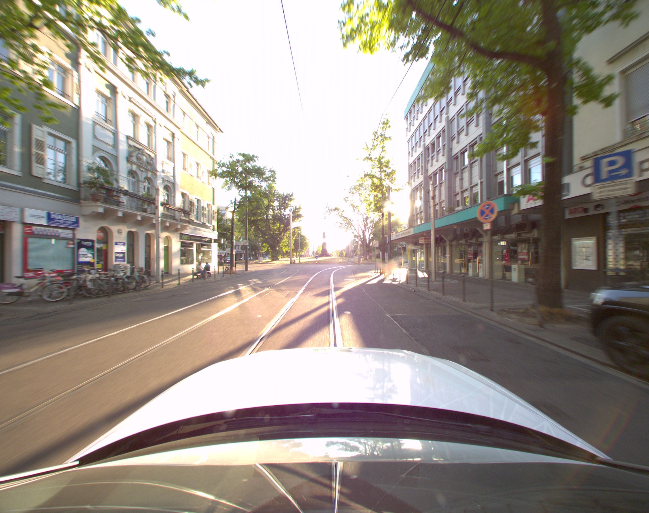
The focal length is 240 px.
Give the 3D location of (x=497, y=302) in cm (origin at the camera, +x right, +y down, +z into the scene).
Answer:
(537, 149, 772)

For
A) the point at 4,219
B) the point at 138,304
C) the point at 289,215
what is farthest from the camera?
the point at 289,215

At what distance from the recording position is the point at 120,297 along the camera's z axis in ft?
33.1

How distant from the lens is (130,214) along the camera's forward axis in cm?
1584

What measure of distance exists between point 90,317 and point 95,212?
10282 mm

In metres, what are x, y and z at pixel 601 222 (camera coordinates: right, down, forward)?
(9.42, -1.11, 8.41)

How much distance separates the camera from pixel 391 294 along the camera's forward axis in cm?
992

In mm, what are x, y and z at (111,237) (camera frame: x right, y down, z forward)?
(-13651, -1084, 15261)

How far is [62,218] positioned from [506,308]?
19609 mm

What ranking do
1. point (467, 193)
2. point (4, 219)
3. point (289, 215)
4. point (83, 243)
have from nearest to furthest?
point (4, 219) < point (83, 243) < point (467, 193) < point (289, 215)

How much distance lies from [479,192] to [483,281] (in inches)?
248

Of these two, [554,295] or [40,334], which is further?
[554,295]

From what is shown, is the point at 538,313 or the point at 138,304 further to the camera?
the point at 138,304

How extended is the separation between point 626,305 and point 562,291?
3.07m

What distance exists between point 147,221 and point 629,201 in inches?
963

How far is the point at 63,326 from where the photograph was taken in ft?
18.7

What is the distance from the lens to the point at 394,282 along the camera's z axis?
1478cm

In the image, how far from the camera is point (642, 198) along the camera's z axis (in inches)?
286

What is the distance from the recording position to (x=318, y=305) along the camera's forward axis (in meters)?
7.76

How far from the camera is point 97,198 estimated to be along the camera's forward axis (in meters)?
13.5

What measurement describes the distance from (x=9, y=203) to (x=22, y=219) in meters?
0.74

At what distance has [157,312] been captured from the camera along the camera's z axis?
685 centimetres
